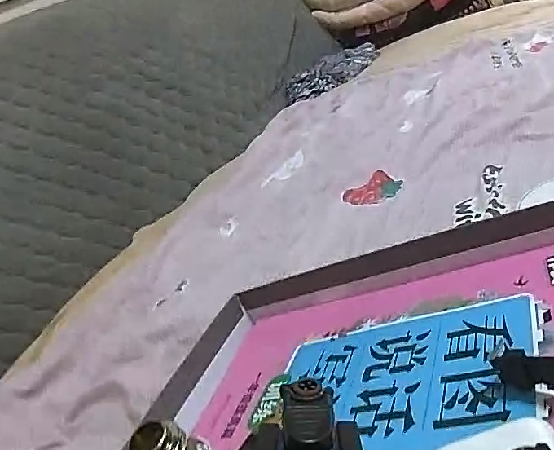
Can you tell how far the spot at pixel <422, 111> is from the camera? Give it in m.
approx. 0.684 m

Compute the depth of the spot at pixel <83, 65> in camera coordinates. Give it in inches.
approx. 39.4 in

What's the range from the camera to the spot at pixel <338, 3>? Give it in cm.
approx. 182.6 cm

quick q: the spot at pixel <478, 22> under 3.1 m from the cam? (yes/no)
yes

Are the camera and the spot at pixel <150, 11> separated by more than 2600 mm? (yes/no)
no

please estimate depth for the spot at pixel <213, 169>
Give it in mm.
approx. 1169 mm

